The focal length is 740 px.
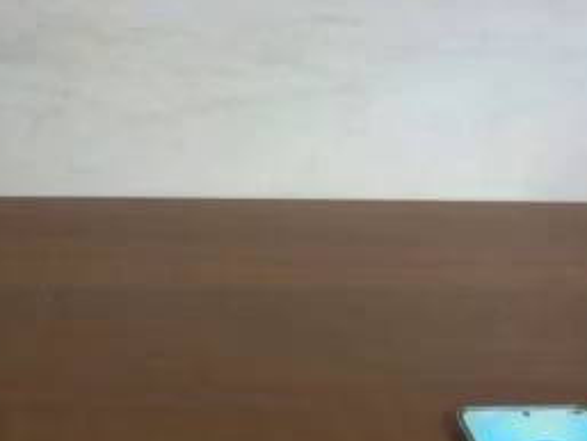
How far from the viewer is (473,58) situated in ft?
2.02

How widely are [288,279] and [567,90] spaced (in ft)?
0.93

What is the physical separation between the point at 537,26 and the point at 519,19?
0.02m

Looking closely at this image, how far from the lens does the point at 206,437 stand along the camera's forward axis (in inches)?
14.04

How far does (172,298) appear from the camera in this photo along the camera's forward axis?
47.4 centimetres

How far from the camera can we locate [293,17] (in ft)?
1.89

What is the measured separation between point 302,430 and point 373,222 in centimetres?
26.4

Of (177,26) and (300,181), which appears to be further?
(300,181)

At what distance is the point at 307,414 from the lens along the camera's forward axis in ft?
1.26

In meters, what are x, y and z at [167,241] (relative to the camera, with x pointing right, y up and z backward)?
(-0.094, -0.015, -0.545)

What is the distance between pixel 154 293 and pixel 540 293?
0.842ft

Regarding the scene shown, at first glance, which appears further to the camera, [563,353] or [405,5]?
[405,5]

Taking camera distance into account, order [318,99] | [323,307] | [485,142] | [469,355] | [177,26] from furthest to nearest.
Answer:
[485,142] > [318,99] > [177,26] > [323,307] > [469,355]

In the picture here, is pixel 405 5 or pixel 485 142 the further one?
pixel 485 142

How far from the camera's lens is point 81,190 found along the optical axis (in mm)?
598

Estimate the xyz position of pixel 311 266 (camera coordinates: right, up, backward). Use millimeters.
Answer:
(11, -33, -534)

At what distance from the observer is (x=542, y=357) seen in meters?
0.46

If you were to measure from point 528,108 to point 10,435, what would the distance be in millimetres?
478

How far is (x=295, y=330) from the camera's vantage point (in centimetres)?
45.6

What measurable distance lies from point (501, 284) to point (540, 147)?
0.548ft

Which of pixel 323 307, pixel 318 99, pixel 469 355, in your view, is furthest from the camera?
pixel 318 99

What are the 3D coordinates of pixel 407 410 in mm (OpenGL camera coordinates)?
(58, -99, -397)

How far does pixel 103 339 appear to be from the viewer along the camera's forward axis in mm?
422
